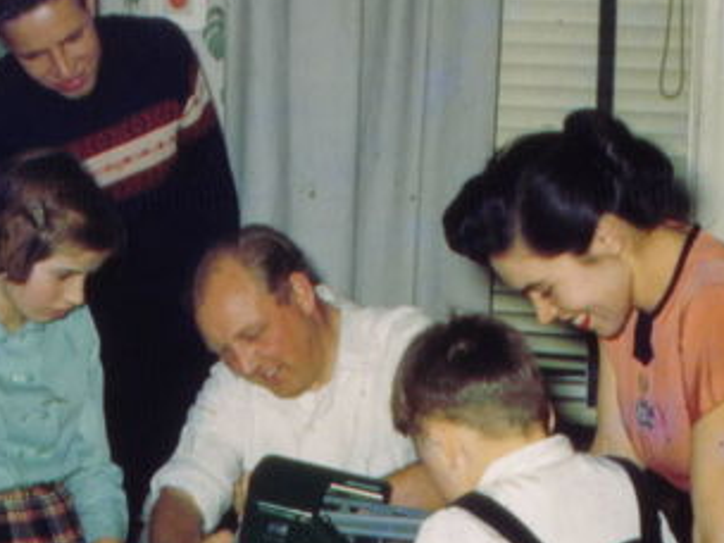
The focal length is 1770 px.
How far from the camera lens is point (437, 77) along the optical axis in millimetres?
3777

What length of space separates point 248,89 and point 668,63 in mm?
927

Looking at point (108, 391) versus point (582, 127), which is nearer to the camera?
point (582, 127)

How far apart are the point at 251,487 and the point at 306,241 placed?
1.58 m

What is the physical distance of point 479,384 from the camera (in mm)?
2008

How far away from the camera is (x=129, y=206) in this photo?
135 inches

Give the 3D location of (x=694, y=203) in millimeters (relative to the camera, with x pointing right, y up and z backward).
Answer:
(732, 149, -3952)

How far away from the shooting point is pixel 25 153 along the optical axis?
119 inches

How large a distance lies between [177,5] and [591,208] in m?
1.78

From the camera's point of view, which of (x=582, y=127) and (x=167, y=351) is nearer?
(x=582, y=127)

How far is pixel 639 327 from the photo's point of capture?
94.6 inches

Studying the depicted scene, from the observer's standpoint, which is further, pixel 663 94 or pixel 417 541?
pixel 663 94

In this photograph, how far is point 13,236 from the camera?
2686mm

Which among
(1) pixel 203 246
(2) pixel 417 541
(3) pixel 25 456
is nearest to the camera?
(2) pixel 417 541

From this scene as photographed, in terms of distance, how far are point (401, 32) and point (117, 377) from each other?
955 mm

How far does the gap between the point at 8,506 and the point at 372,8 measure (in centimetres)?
147

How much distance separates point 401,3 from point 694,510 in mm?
1772

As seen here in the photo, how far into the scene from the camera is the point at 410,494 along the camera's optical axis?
2.67 metres

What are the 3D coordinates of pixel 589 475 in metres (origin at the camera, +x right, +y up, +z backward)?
(0.25, -0.22, -1.95)

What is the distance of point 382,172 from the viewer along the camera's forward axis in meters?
3.81

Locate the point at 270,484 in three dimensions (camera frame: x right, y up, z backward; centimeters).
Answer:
(-12, -27, -224)

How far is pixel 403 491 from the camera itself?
2.67 meters

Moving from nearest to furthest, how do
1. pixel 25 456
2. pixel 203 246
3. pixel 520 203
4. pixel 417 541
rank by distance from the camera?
pixel 417 541
pixel 520 203
pixel 25 456
pixel 203 246
